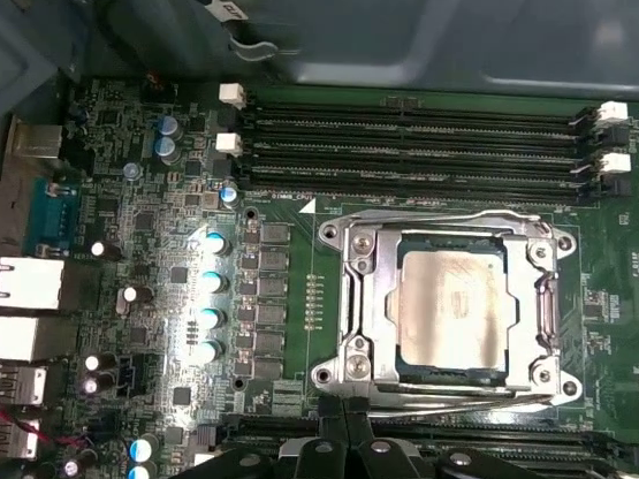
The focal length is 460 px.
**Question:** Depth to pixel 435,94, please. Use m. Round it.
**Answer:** roughly 0.19 meters

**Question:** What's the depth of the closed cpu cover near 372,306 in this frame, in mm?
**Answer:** roughly 172 millimeters

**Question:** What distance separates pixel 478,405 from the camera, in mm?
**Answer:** roughly 171 millimeters

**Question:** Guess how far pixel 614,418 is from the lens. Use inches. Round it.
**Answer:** roughly 7 inches

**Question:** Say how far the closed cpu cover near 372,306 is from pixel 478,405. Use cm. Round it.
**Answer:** roughly 5 centimeters

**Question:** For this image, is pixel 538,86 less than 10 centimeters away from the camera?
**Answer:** no

